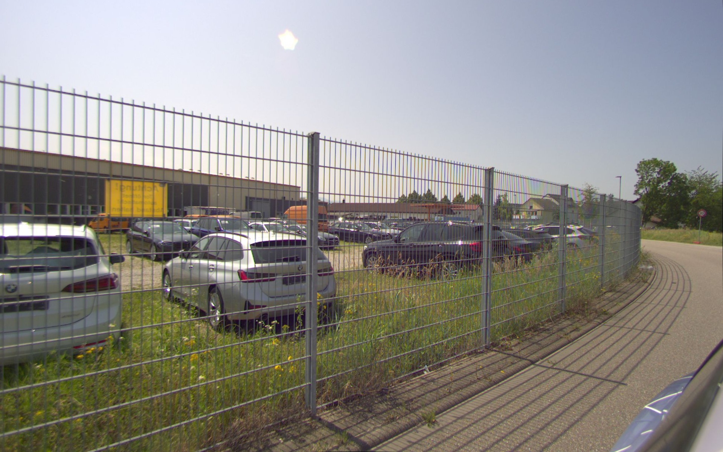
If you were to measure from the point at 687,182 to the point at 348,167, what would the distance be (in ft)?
340

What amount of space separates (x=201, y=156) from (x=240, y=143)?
0.29 meters

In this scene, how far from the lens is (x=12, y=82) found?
5.78ft

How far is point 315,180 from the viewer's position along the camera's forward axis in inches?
109

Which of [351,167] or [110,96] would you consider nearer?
[110,96]

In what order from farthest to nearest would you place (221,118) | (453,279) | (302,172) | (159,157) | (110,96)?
1. (453,279)
2. (302,172)
3. (221,118)
4. (159,157)
5. (110,96)

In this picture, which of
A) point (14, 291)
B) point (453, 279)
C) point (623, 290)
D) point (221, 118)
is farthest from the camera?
point (623, 290)

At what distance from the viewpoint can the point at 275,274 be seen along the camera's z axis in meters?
5.29

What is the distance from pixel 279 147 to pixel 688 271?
1508 cm

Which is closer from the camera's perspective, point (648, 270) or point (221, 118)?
point (221, 118)

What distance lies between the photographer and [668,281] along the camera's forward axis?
10.1 metres

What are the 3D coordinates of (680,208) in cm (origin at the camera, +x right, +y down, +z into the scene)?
(6717, -264, 7764)

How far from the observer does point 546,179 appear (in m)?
5.50

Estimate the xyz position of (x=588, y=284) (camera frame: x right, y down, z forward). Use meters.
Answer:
(4.73, 1.23, 7.61)

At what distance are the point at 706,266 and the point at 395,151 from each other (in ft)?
53.5

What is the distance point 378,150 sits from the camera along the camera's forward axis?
3.19 m

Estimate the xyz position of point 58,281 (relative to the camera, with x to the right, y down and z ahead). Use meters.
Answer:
(-2.87, 0.55, 3.59)

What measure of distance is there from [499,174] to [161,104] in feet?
12.4

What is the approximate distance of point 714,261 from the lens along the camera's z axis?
15.4 meters

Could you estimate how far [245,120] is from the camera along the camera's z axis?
8.18 feet

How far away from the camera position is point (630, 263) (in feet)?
34.0

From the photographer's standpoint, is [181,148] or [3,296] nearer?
[181,148]

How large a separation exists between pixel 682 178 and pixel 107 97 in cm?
10391
